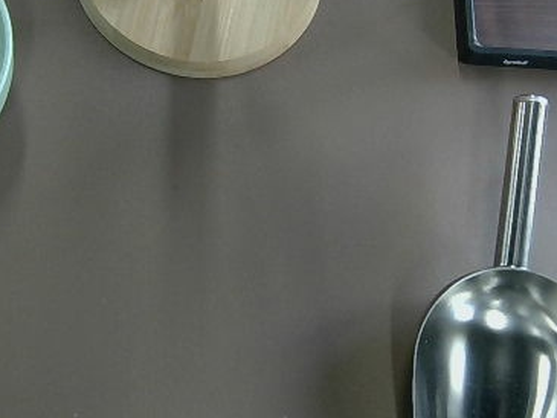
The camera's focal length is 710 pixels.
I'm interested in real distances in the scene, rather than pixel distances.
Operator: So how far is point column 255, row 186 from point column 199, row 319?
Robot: roughly 8.0cm
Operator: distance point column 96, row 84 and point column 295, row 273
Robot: roughly 15.6cm
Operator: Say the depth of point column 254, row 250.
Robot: roughly 39.1cm
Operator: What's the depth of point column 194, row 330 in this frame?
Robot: roughly 37.6cm
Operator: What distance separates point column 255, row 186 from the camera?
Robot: roughly 40.0cm
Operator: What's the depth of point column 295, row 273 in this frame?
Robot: roughly 39.0cm
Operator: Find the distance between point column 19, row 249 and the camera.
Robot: roughly 37.7cm
